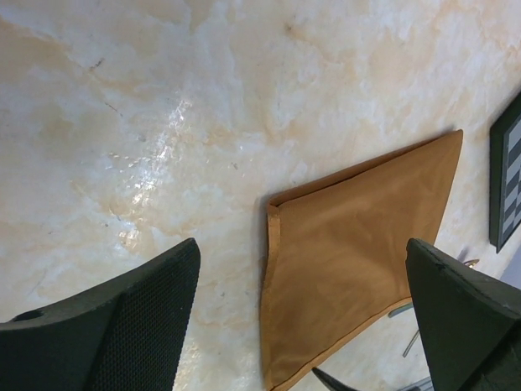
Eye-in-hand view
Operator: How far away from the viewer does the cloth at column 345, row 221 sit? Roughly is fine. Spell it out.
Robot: thirty-one centimetres
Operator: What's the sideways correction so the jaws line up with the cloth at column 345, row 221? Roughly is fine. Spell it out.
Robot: right four centimetres
